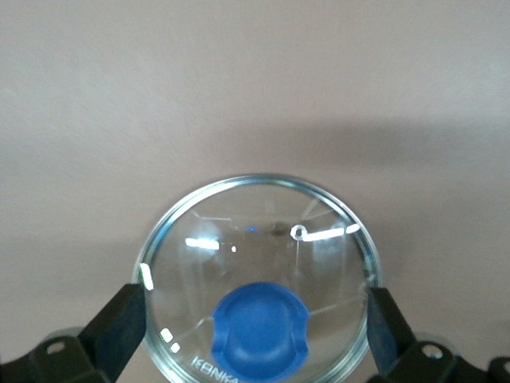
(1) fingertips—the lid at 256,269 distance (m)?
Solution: Around 0.10 m.
